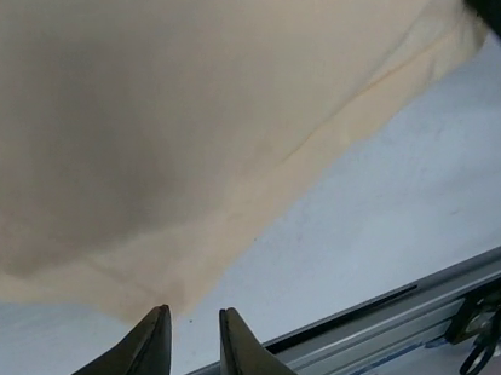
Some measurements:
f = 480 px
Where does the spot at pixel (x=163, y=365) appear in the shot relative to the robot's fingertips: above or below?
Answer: Below
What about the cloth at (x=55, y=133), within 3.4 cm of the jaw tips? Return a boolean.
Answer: False
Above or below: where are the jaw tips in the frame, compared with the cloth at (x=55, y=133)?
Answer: Below
